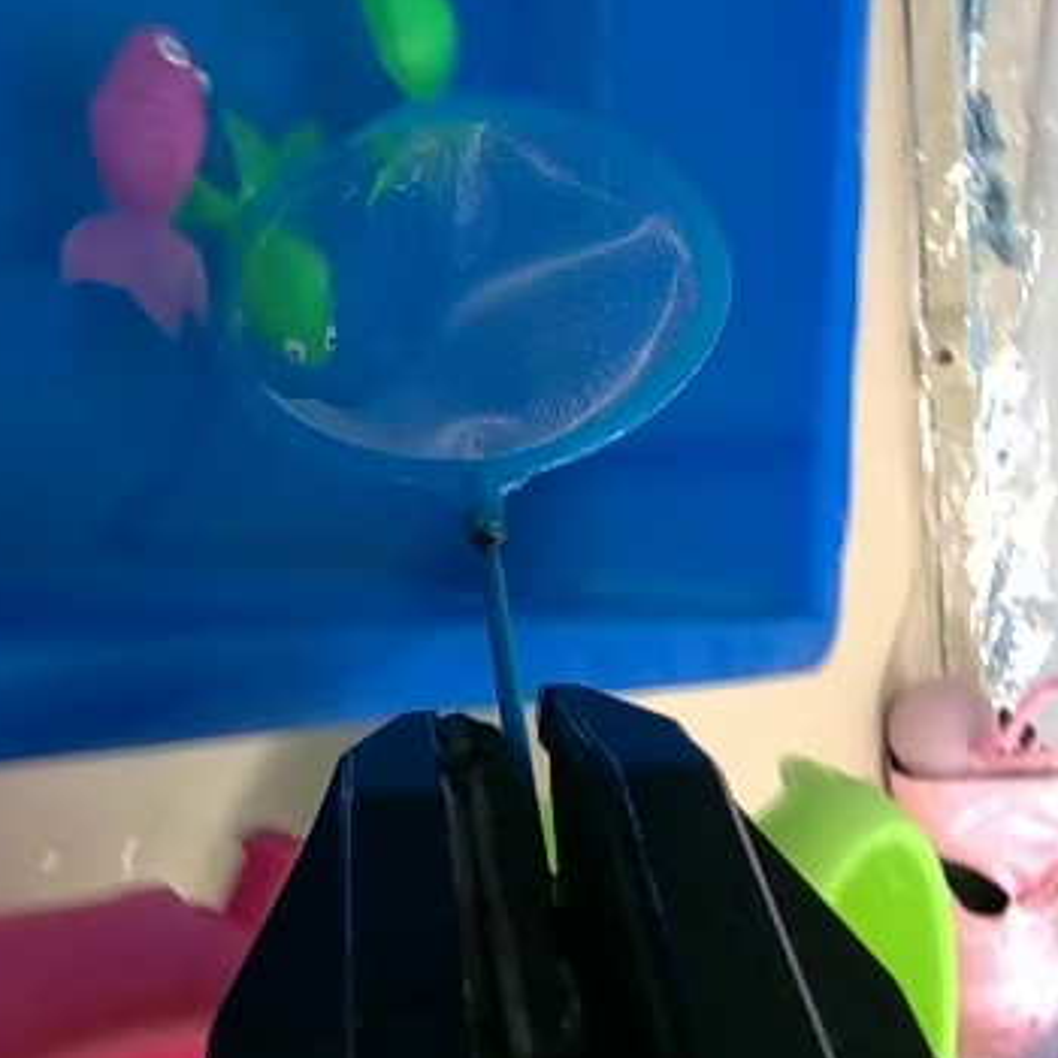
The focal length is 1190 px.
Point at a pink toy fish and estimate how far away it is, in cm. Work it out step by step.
Position in the image: (149, 107)
Endpoints: (135, 297), (139, 28)
Apparent size = √((139 − 135)² + (297 − 28)²) = 269 px
Actual size ≈ 3.7 cm
Depth = focal length × actual size / apparent size = 1190 × 3.7 / 269 = 16.4 cm
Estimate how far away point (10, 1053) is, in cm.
7.9
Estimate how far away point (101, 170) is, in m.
0.170
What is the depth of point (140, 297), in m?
0.174
